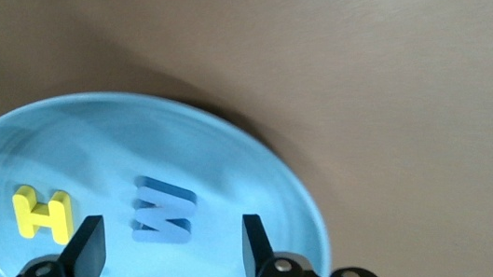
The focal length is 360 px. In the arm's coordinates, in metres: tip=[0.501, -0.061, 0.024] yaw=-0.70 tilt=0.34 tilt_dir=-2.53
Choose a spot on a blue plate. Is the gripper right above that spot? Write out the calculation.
Blue plate: pixel (88, 145)
Going straight down, the gripper lands at: (178, 199)
Gap right in the picture ≈ -0.045 m
Gap up in the picture ≈ 0.027 m
Picture right, in the arm's axes = (cos(yaw), sin(yaw)) = (cos(-0.70), sin(-0.70)) = (0.765, -0.644)
Picture up, in the arm's axes = (-sin(yaw), cos(yaw)) = (0.644, 0.765)
Move = gap right * picture right + gap up * picture up = -0.045 * (0.765, -0.644) + 0.027 * (0.644, 0.765) = (-0.017, 0.050) m
Target = tip + move = (0.501, -0.061) + (-0.017, 0.050) = (0.484, -0.011) m
Length of the move = sqrt((-0.017)^2 + 0.050^2) = 0.053 m
Lined up (within 0.02 m)? 0.053 >= 0.02, so no
